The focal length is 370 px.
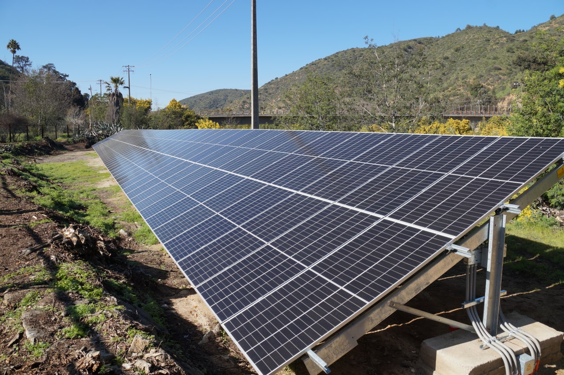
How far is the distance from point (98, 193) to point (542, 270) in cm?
2243

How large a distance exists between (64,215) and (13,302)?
8998 millimetres

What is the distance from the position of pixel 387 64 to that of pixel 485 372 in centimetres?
2955

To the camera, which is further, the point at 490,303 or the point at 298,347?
the point at 490,303

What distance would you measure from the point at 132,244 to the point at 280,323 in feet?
33.5

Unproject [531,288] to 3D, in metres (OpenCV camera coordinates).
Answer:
(7.09, 2.86, 10.46)

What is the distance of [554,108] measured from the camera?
62.2 feet

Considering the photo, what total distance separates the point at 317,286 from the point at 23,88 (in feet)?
217

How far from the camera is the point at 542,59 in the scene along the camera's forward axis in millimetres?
29281

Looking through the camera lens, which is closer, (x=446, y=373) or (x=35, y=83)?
(x=446, y=373)

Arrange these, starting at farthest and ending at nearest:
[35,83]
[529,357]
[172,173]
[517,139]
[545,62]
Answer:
[35,83]
[545,62]
[172,173]
[517,139]
[529,357]

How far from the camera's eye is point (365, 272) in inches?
219

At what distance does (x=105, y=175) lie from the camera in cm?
2909

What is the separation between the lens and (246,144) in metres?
16.2

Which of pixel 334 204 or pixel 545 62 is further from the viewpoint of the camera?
pixel 545 62

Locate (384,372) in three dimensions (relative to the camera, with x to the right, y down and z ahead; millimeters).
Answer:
(1905, 3423, 6809)

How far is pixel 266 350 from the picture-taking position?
4793mm

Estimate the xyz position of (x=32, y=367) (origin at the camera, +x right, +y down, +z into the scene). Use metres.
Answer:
(-3.55, 2.57, 5.23)

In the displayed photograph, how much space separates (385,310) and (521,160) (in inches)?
155

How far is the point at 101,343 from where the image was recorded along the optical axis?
5965mm

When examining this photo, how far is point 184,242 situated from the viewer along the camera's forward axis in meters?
8.74

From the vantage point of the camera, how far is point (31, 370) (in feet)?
17.0

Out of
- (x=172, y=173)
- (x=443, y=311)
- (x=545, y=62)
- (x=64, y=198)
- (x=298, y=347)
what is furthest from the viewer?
(x=545, y=62)
